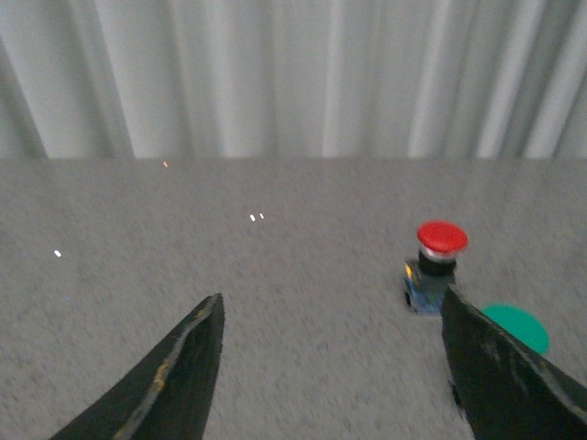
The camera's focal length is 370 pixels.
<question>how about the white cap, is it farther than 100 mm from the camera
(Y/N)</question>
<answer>I can't find the white cap in this picture.</answer>
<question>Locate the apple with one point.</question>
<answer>I can't see the apple here.</answer>
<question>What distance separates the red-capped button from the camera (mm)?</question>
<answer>The depth is 290 mm.</answer>
